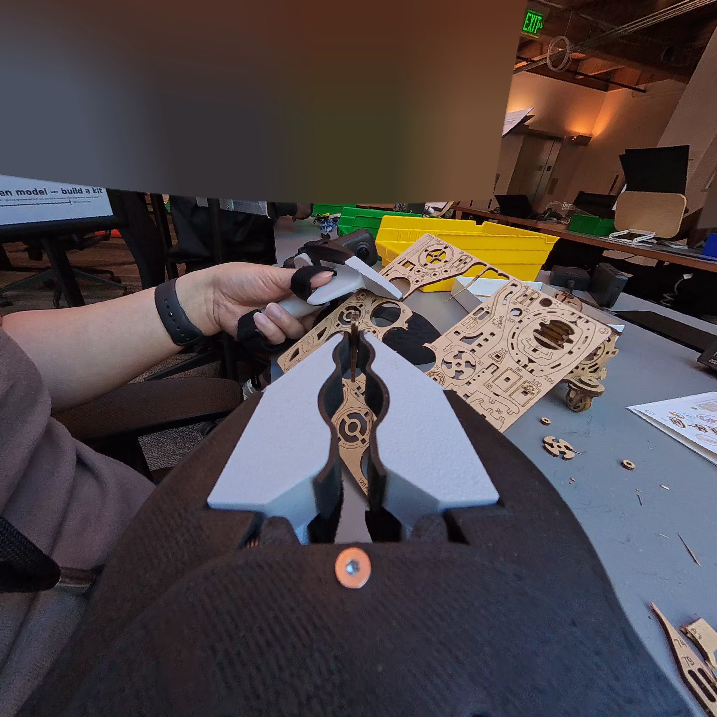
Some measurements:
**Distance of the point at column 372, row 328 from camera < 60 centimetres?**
Yes.

